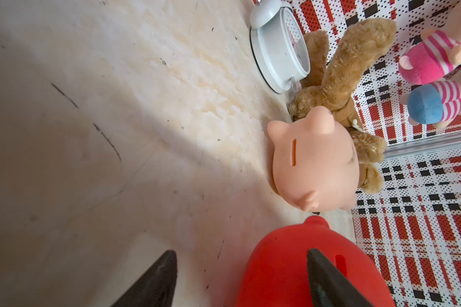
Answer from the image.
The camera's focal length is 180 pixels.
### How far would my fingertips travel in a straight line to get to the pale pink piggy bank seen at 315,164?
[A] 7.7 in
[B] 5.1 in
B

